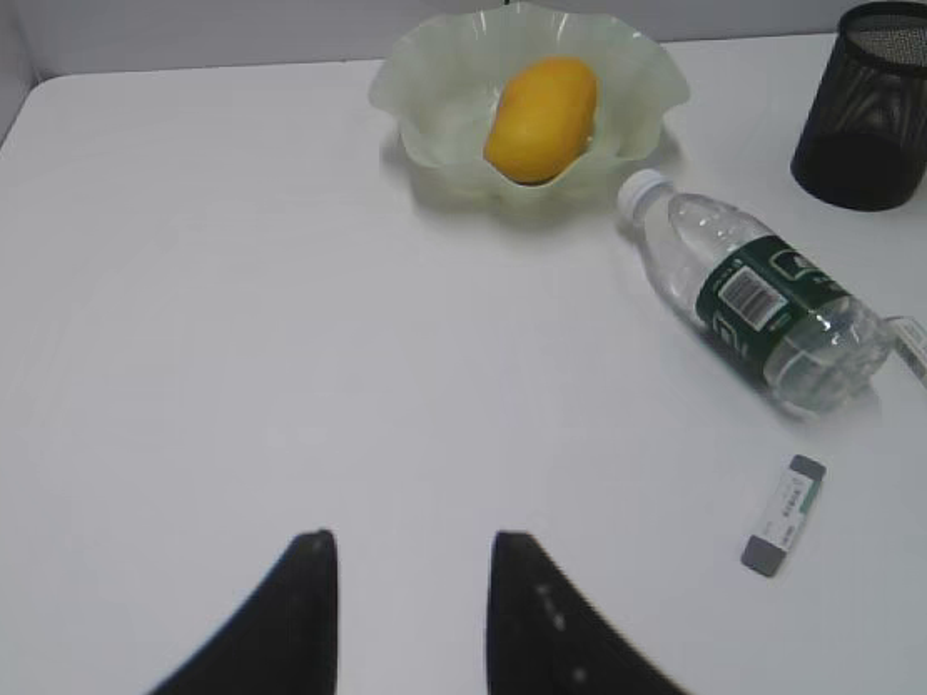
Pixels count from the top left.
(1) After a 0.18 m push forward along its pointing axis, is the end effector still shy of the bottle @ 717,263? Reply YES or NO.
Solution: YES.
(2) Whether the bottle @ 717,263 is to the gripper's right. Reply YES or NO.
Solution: YES.
